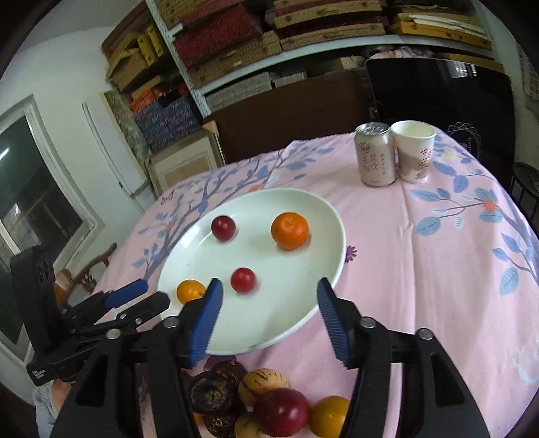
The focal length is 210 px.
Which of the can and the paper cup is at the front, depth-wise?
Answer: The paper cup.
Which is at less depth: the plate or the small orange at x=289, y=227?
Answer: The plate.
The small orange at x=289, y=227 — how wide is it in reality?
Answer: 4.5cm.
